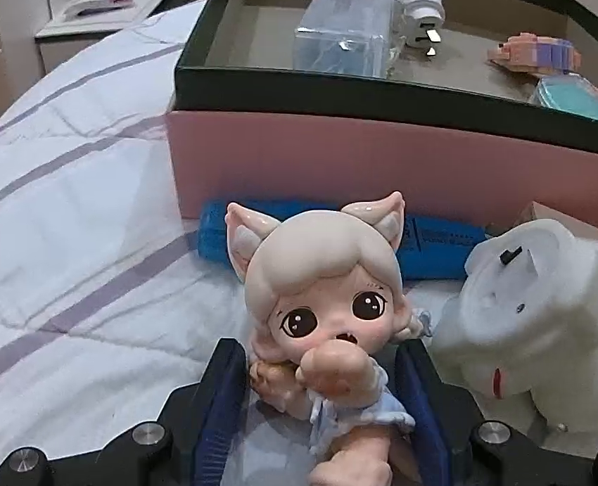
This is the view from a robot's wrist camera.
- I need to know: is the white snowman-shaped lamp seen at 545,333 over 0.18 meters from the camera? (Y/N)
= N
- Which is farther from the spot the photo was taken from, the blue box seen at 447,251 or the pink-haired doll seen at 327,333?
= blue box
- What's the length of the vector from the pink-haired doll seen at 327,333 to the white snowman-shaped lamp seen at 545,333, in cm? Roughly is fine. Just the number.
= 5
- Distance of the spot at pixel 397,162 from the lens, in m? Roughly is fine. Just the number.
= 0.13
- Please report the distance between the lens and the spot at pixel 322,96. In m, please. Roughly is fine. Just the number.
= 0.12
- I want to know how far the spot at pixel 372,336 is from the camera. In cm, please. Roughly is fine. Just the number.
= 9
